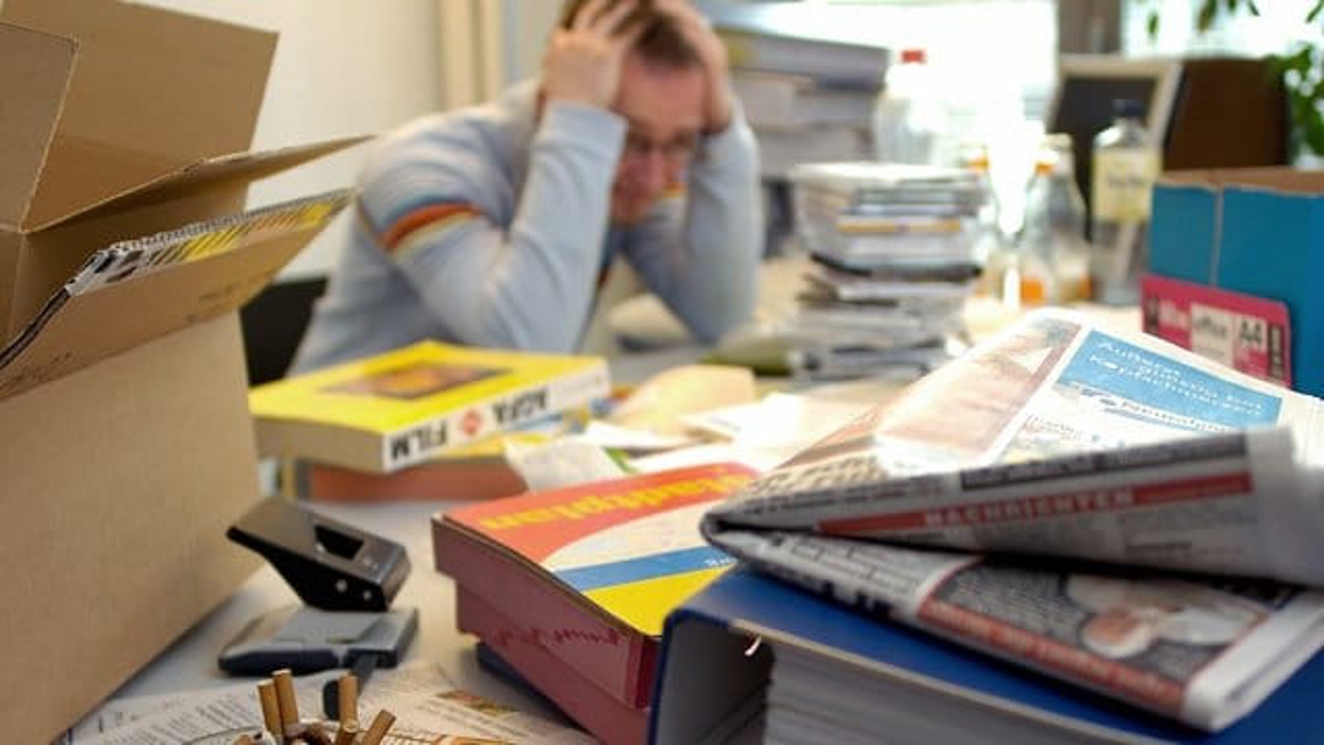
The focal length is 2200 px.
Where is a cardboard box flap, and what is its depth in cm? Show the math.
Pixel: (212, 176)
Endpoints: (25, 226), (365, 135)
Apparent size = √((365 − 25)² + (226 − 135)²) = 352 px
Physical size ≈ 22.2 cm
Distance = focal length × physical size ÷ apparent size = 2200 × 22.2 ÷ 352 = 138.8 cm
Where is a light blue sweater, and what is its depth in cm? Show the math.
Pixel: (526, 232)
Endpoints: (340, 257), (758, 207)
Apparent size = √((758 − 340)² + (257 − 207)²) = 421 px
Physical size ≈ 49.3 cm
Distance = focal length × physical size ÷ apparent size = 2200 × 49.3 ÷ 421 = 257.6 cm
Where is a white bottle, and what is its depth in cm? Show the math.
Pixel: (1122, 205)
Endpoints: (1114, 303), (1128, 100)
Apparent size = √((1128 − 1114)² + (303 − 100)²) = 203 px
Physical size ≈ 26.5 cm
Distance = focal length × physical size ÷ apparent size = 2200 × 26.5 ÷ 203 = 287.2 cm
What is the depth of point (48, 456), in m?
1.34
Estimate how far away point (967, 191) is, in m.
2.24
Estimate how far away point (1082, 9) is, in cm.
394.5
